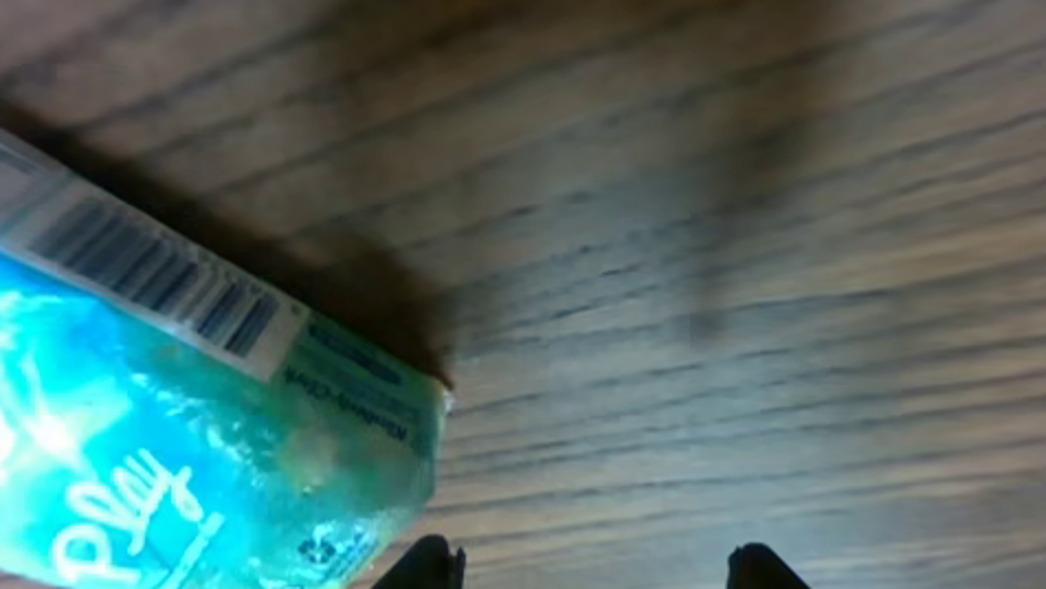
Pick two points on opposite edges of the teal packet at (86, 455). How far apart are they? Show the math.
Real size ≈ 4.6 cm
Opposite edges: (18, 574), (203, 252)
Size in pixels = √((203 - 18)² + (574 - 252)²) = 371 px
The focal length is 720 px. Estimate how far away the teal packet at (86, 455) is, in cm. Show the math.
Depth = focal length × real size / size in pixels = 720 × 4.6 / 371 = 8.9 cm
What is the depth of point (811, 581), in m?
0.143
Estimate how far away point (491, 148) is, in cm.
9.3
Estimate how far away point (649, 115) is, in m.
0.090
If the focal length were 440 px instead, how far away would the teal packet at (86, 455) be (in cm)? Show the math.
Depth = focal length × real size / size in pixels = 440 × 4.6 / 371 = 5.5 cm
